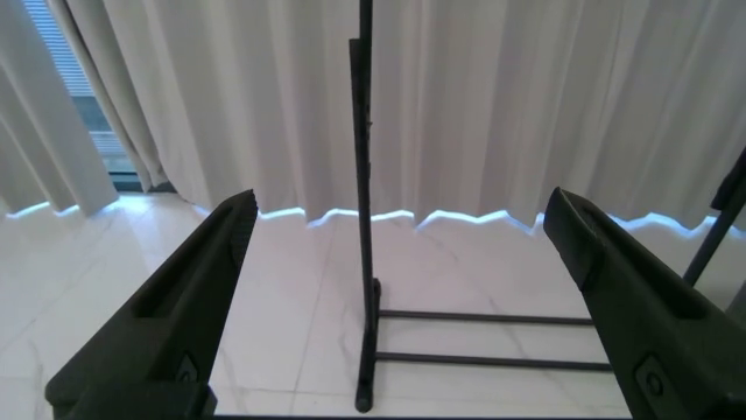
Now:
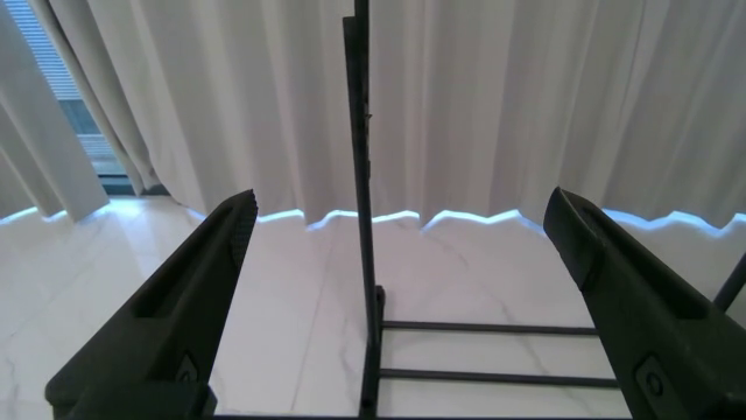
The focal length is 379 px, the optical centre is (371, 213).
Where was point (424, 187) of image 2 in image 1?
[419, 188]
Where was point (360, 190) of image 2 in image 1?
[361, 191]
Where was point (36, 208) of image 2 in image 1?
[49, 203]
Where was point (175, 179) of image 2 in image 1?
[182, 177]
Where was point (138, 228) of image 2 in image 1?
[145, 223]
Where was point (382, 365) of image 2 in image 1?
[378, 349]
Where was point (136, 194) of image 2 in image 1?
[145, 191]
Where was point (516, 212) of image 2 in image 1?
[505, 213]
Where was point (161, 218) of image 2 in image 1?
[168, 214]
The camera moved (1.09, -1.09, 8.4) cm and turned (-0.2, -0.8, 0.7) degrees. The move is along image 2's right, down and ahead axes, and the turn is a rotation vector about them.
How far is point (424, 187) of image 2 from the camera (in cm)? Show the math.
In image 1: (419, 188)
Lens distortion: small
With the camera's turn undone = (419, 188) rotated by (0.2, 0.8, -0.7) degrees = (424, 186)
Parallax in y = 186 - 187 = -1 px, too small to triangulate
Estimated depth ≈ 129.4 cm
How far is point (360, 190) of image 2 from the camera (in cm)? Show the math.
In image 1: (361, 191)
Lens distortion: small
With the camera's turn undone = (361, 191) rotated by (0.2, 0.8, -0.7) degrees = (366, 190)
Parallax in x = 366 - 360 = 6 px, too small to triangulate
Estimated depth ≈ 59.8 cm
